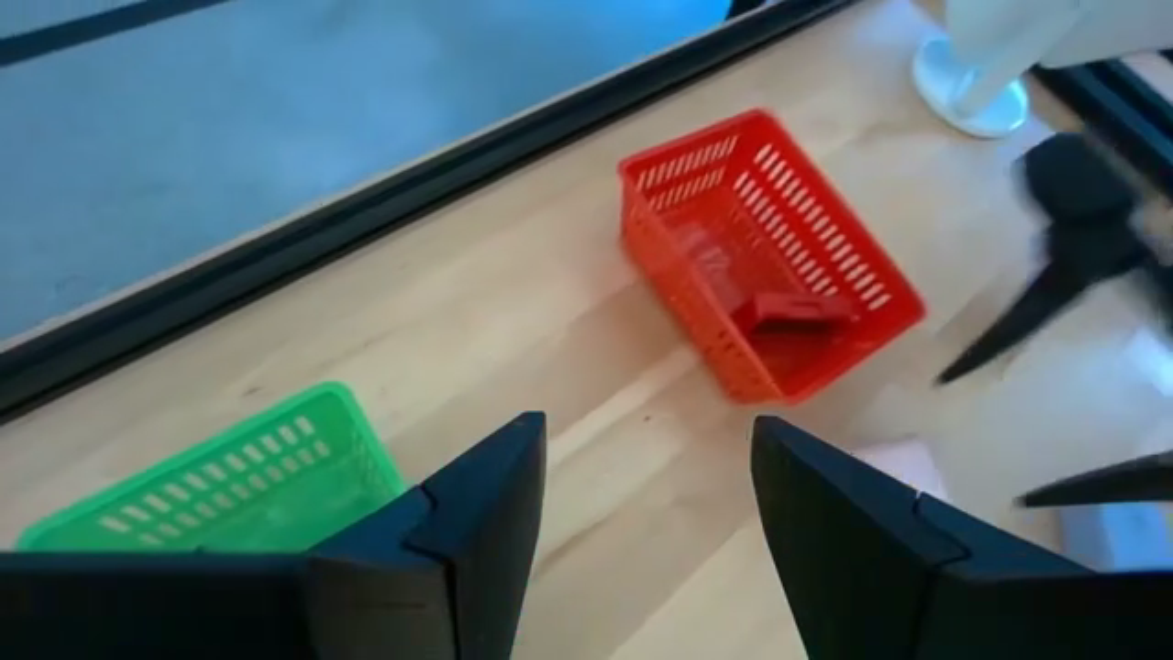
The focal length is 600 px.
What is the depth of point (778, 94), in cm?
44.3
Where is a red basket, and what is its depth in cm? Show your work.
Location: (746, 241)
Edge pixels: (674, 309), (837, 194)
Apparent size = √((837 - 674)² + (309 - 194)²) = 199 px
Real size ≈ 11.6 cm
Distance from the camera = focal length · real size / apparent size = 600 · 11.6 / 199 = 35.0 cm
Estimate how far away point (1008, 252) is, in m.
0.43
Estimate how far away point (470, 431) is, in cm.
29.5
